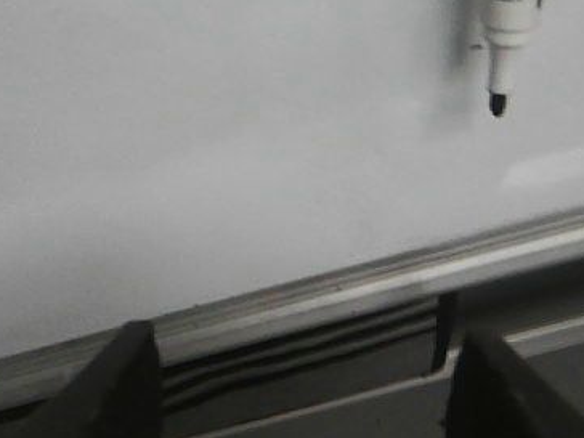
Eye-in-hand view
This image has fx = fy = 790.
<question>Let me know the depth of the point at 151,162. Report lengths in cm.</question>
<answer>23.1 cm</answer>
<question>Between the point at 278,148 and the point at 90,352, how far is it? Report lengths in cm.</question>
<answer>9.7 cm</answer>
<question>please estimate depth for the point at 466,377
Report lengths in cm.</question>
<answer>10.6 cm</answer>
<question>Need depth of the point at 321,291 from the camera. Report lengths in cm.</question>
<answer>26.5 cm</answer>
<question>distance camera the point at 278,148
Report lengths in cm.</question>
<answer>23.3 cm</answer>
<question>Find the distance between the point at 90,352 and the camera. Report lengths in cm.</question>
<answer>26.9 cm</answer>
